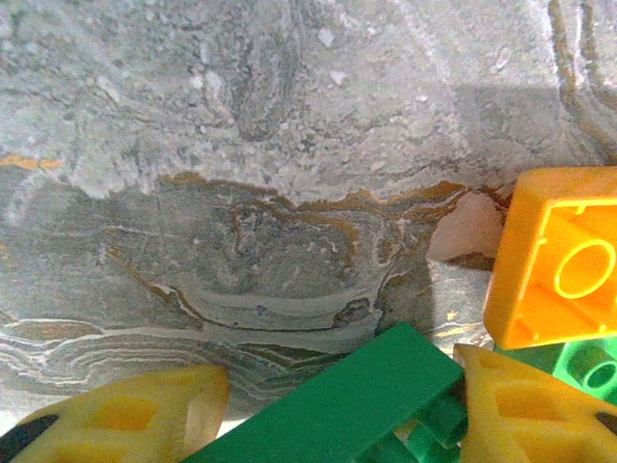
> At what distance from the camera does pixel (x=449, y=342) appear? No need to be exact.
10 centimetres
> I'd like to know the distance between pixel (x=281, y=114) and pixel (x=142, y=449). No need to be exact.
7 centimetres
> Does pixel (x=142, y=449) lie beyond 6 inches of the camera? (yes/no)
No
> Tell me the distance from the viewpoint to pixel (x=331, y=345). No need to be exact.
10 centimetres
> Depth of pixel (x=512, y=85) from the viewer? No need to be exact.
8 centimetres
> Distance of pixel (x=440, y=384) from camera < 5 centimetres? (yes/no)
No
